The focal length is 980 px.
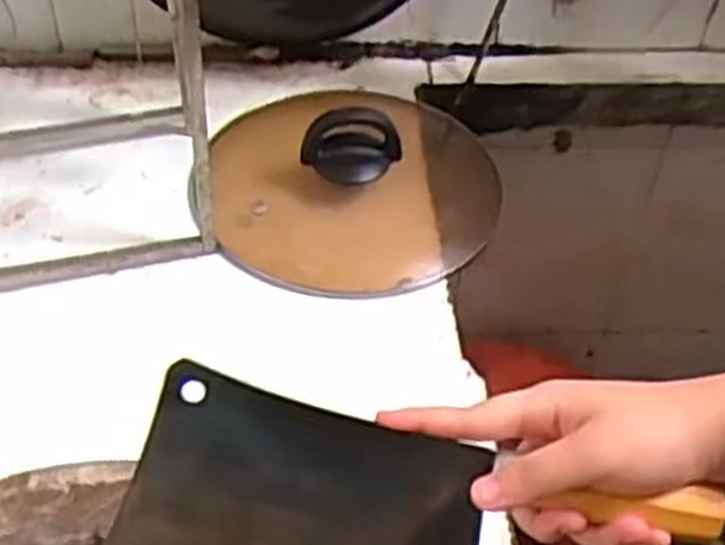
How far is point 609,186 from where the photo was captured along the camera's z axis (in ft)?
3.69

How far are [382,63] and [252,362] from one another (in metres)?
0.35

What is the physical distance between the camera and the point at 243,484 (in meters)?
0.45

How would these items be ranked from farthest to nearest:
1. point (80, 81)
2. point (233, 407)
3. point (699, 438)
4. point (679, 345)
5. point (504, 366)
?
point (679, 345) > point (504, 366) > point (80, 81) > point (233, 407) > point (699, 438)

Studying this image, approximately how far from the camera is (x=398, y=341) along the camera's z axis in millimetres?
696

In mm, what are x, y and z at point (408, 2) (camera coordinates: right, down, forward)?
(43, -249, 911)

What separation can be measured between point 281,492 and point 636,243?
84.3cm

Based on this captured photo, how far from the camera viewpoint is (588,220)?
1160 mm

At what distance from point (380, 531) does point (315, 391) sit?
26.1cm

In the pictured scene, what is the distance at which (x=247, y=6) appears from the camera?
0.87 metres

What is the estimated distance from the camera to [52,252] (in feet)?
2.40

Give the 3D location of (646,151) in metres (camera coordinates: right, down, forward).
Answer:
(0.316, -0.134, 1.092)

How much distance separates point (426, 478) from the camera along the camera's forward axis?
0.44 m

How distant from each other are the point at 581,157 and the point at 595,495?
2.341 feet

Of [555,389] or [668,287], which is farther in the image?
[668,287]

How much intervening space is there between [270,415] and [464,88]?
55.7 cm

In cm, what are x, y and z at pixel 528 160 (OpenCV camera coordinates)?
(18.1, -12.2, 106.6)

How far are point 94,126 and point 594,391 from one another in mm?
546

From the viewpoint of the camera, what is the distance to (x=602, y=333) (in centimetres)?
126.3

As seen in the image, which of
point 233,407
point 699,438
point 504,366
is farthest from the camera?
point 504,366

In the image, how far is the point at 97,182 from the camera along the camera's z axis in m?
0.79

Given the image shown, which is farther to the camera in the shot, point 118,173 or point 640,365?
point 640,365

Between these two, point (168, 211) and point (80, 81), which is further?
point (80, 81)
